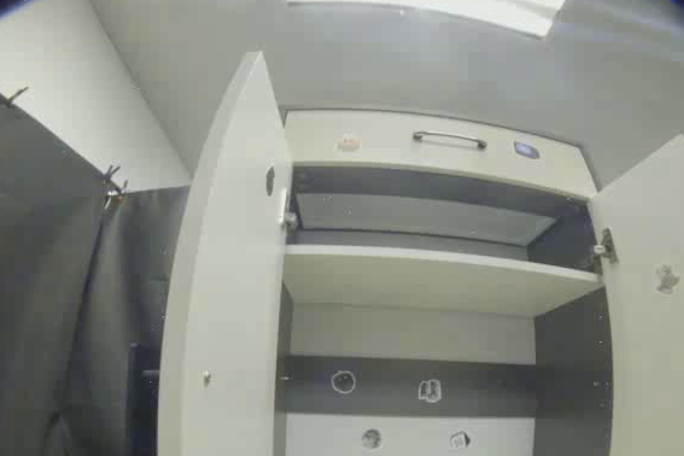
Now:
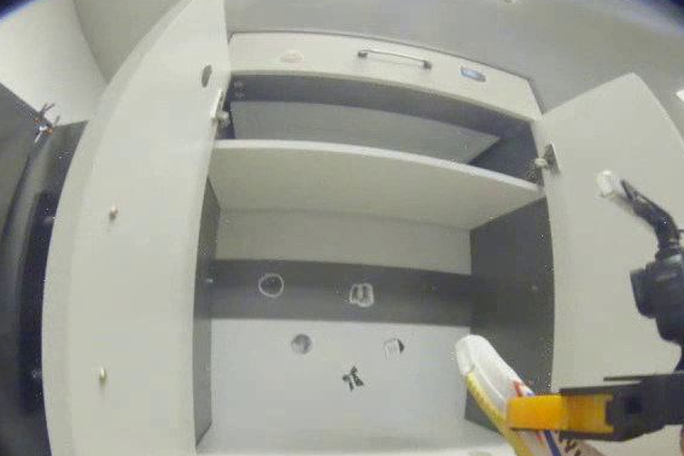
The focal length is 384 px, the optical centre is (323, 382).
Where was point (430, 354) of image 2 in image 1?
[494, 447]
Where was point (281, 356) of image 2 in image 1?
[352, 450]
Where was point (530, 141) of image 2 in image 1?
[587, 223]
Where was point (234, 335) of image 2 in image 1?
[308, 430]
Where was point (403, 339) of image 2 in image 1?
[469, 433]
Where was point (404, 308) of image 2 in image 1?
[471, 402]
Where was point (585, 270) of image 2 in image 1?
[640, 366]
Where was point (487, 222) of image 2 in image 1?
[550, 310]
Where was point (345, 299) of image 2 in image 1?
[414, 396]
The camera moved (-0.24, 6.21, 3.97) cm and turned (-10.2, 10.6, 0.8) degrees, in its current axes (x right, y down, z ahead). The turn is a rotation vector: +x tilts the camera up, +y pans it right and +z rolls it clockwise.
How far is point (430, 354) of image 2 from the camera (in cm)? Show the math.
Same point in image 1: (494, 447)
Lens distortion: too large to triangulate
Depth by eye ≈ 68.1 cm
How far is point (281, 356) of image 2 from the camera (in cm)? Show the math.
Same point in image 1: (352, 450)
Lens distortion: too large to triangulate
Depth by eye ≈ 63.1 cm
